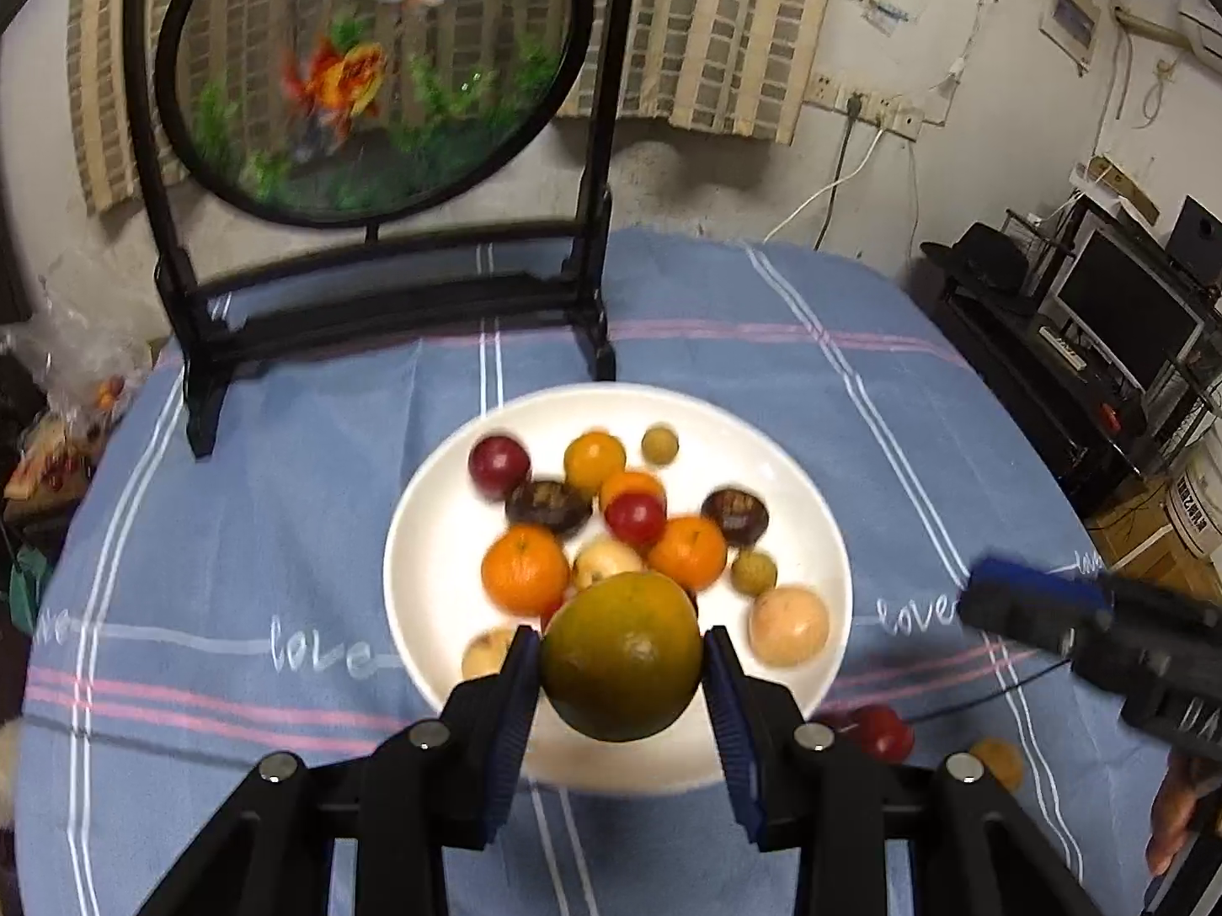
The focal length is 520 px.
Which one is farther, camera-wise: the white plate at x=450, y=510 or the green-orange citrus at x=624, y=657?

The white plate

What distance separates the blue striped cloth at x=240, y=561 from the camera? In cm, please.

25.8 centimeters

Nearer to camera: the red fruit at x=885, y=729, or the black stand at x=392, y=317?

The red fruit

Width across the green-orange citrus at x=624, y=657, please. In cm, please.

3.7 centimeters

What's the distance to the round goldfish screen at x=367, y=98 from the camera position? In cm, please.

22.8 centimeters

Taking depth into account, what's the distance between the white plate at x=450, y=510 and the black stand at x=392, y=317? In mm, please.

192 millimeters

